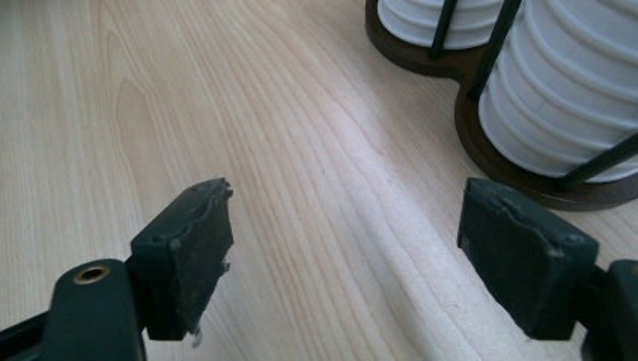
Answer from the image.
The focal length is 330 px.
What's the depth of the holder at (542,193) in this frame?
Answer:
Around 157mm.
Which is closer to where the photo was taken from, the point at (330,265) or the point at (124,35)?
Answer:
Should be the point at (330,265).
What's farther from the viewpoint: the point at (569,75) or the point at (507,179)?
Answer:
The point at (507,179) is further away.
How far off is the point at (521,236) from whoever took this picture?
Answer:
Approximately 73mm.
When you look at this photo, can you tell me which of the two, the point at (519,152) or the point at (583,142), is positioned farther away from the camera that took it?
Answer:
The point at (519,152).
